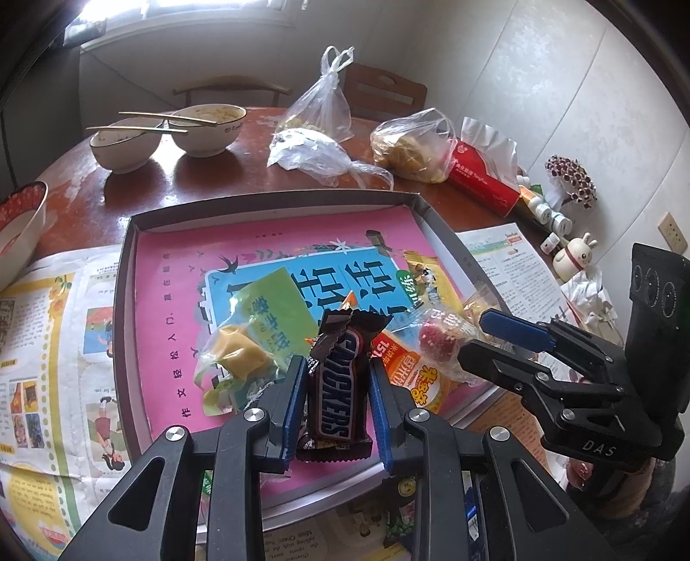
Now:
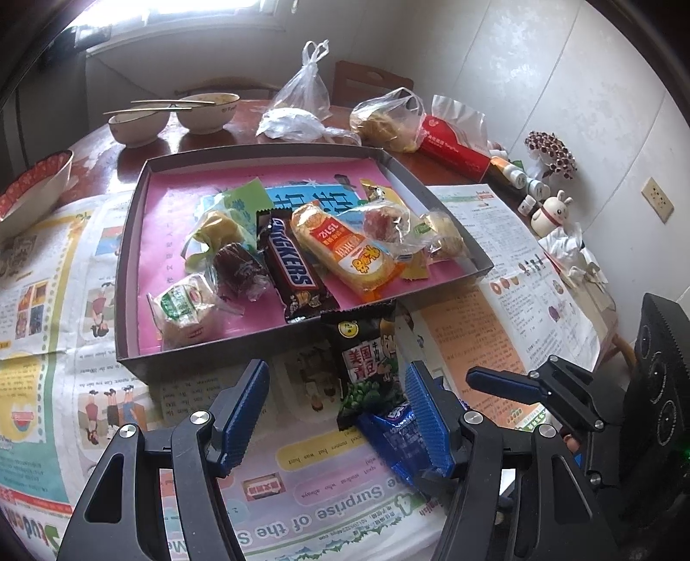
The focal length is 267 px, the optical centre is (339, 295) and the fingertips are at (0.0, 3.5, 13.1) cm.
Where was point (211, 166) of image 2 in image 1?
[215, 220]
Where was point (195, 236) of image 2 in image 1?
[211, 362]
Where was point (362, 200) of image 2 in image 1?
[401, 271]
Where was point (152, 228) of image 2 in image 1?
[149, 326]
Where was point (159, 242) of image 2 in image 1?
[161, 350]
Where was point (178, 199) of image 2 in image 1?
[176, 275]
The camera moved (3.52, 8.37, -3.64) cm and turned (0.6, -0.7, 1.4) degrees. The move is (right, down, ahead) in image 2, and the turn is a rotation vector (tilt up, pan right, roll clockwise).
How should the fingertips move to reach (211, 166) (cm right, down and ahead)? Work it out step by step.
Same point in image 1: (215, 220)
Lens distortion: too large to triangulate
Depth by eye ~ 24.7 cm
Right of the camera ~ -14.3 cm
Down from the camera ~ -14.4 cm
Offset = (right, down, depth) - fingertips = (-14.3, -14.4, 24.7) - (0.0, 3.5, 13.1) = (-14.3, -17.9, 11.6) cm
Between the fingers? no
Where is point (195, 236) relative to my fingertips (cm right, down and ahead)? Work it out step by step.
Same point in image 1: (211, 362)
Lens distortion: too large to triangulate
Depth by eye ~ 16.3 cm
Right of the camera ~ -10.0 cm
Down from the camera ~ -4.1 cm
Offset = (right, down, depth) - fingertips = (-10.0, -4.1, 16.3) - (0.0, 3.5, 13.1) = (-10.0, -7.6, 3.2) cm
Between the fingers? no
